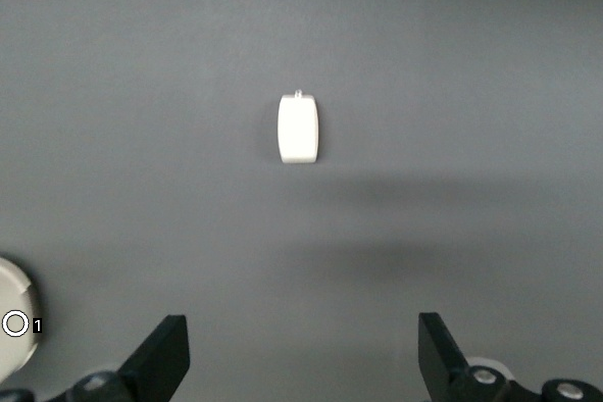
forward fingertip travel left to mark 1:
22.7 centimeters
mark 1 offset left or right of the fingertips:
30.9 centimeters left
